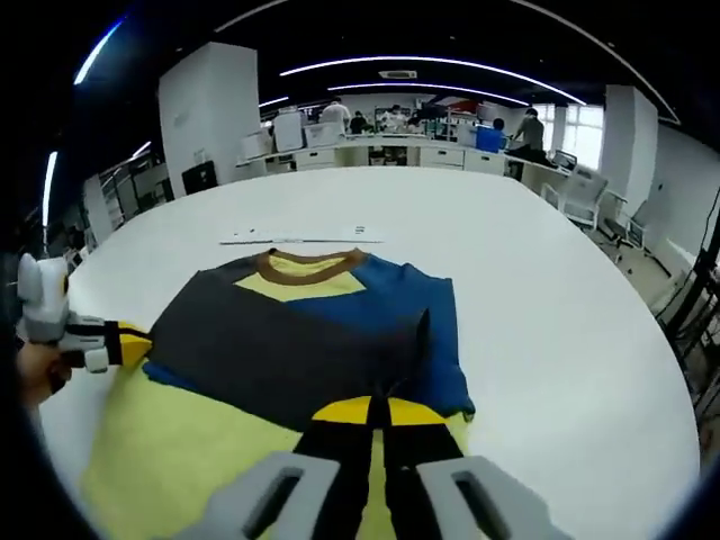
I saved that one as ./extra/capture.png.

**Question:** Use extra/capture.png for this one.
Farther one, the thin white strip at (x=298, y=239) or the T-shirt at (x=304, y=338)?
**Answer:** thin white strip

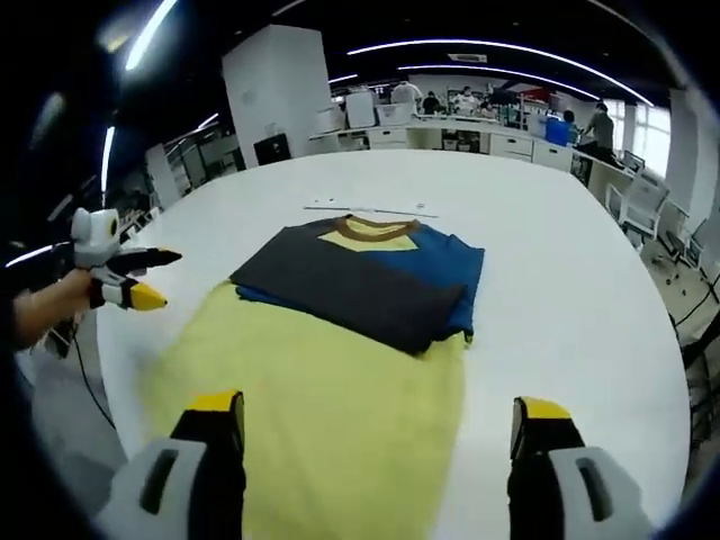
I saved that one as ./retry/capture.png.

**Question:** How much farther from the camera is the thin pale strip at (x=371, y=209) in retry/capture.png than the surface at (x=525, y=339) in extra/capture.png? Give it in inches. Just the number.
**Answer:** 10.0

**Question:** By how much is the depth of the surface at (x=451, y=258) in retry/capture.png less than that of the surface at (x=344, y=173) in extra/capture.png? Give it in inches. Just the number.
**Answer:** 17.3

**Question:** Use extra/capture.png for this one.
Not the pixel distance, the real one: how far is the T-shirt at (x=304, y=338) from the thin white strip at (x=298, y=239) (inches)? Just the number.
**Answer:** 7.9

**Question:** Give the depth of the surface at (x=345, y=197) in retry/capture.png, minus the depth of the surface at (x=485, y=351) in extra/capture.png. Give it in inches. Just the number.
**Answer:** 12.8

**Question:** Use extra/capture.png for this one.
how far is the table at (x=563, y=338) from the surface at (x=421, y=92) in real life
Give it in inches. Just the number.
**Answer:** 255.0

